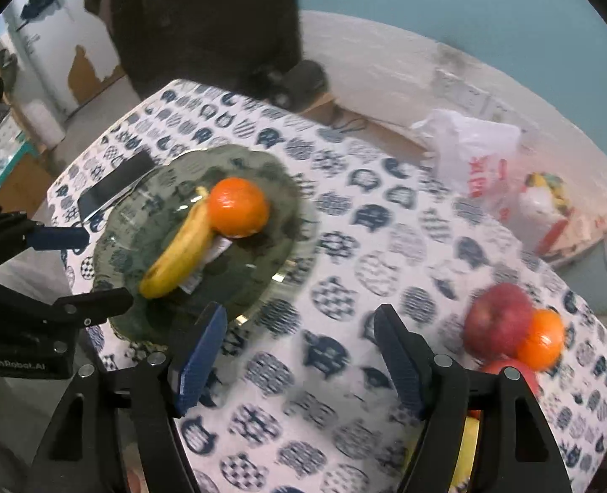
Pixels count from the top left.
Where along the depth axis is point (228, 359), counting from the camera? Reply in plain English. The distance from the camera to point (228, 359) is 8.2 inches.
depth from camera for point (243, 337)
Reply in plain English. The distance between the camera and point (243, 337) comes out to 8.6 inches.
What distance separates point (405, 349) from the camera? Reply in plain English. Along the camera's viewing axis, point (405, 349) is 3.1 inches out.
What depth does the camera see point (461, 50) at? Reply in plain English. Point (461, 50) sits 17.3 inches from the camera.
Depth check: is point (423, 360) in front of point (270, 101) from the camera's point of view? yes
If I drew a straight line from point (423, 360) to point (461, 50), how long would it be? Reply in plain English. Between point (423, 360) and point (461, 50), the distance is 30.2 inches.
